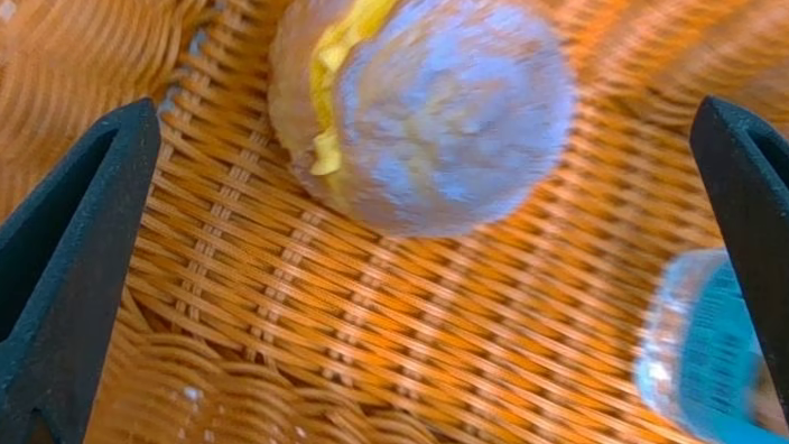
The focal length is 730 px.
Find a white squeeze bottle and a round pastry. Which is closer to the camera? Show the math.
White squeeze bottle: at (699, 370), depth ≈ 19.5 cm
Round pastry: at (421, 82), depth ≈ 15.7 cm
Comparison: 15.7 < 19.5
Answer: round pastry
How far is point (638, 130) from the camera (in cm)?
23.4
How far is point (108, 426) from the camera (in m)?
0.159
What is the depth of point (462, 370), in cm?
21.5
